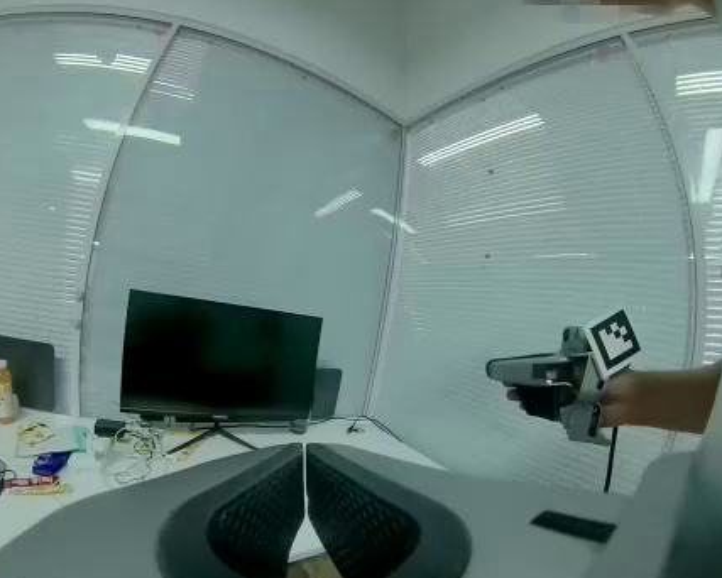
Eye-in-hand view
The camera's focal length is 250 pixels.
Query: What is the distance between the surface at (465, 232) and the surface at (396, 174), measured point to point? In centimetres, please.
Result: 57.0 cm.
Query: What distance separates the surface at (333, 201) from the camera? In centimetres, please.
Result: 114.1 cm.
Query: Estimate the camera's range to the surface at (279, 428). In centimetres, please.
Result: 87.7 cm.
Query: Compared with the surface at (355, 436), is the surface at (345, 208) farther from the camera? (Y/N)
Result: Y.
Query: Depth to the surface at (396, 174), please. In centimetres, please.
Result: 141.3 cm.
Query: Tell me how far into the scene the surface at (465, 232) sits, measured from the camera. In centimetres, please.
Result: 107.8 cm.
